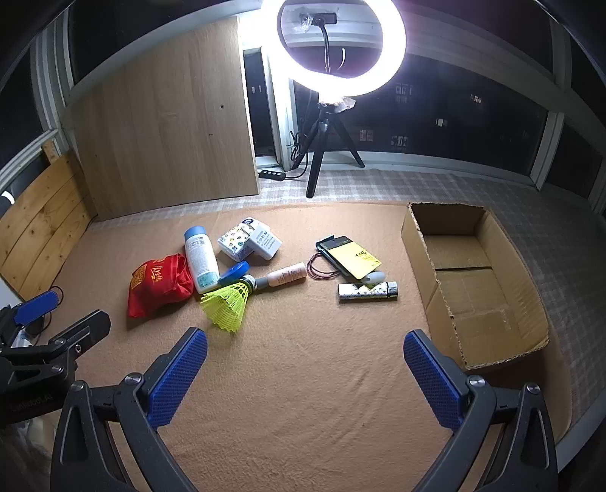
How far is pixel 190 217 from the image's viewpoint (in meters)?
0.450

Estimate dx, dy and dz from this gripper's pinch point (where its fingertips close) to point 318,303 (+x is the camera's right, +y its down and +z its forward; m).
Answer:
(0.018, 0.016, 0.172)

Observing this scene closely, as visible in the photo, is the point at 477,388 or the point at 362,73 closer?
the point at 477,388

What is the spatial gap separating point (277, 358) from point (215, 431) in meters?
0.118

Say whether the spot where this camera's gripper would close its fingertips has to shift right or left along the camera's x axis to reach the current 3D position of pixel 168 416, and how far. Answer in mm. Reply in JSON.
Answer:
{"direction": "left", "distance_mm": 52}

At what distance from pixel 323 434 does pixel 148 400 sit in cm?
20.5

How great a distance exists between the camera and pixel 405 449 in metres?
0.171

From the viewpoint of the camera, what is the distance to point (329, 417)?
20.7cm

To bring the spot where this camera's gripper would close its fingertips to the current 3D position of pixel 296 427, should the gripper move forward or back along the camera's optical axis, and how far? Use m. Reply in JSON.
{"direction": "forward", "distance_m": 0.073}

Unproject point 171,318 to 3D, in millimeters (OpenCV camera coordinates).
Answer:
(-195, 81, 297)

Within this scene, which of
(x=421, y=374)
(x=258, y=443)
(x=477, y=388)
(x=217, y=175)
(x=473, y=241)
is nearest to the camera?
(x=477, y=388)

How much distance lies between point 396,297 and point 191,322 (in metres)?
0.283

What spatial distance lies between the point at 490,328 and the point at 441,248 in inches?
6.08

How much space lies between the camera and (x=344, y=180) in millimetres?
500

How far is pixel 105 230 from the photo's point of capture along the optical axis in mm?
478

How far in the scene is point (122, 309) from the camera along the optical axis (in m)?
0.310

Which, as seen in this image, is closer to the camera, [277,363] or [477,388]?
[477,388]

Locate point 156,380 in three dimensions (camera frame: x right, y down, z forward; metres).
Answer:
(-0.053, 0.042, 0.064)

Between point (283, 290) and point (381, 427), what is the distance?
216 millimetres

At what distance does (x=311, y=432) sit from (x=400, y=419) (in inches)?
3.81

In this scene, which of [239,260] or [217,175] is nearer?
[239,260]

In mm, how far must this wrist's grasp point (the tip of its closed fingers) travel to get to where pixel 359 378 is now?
151

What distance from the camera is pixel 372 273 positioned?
301 mm

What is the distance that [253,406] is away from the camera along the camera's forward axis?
0.721 feet

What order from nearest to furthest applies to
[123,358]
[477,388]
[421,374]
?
1. [477,388]
2. [421,374]
3. [123,358]

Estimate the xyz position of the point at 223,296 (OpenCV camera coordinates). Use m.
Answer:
(-0.092, 0.038, 0.254)

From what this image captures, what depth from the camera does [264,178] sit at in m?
0.531
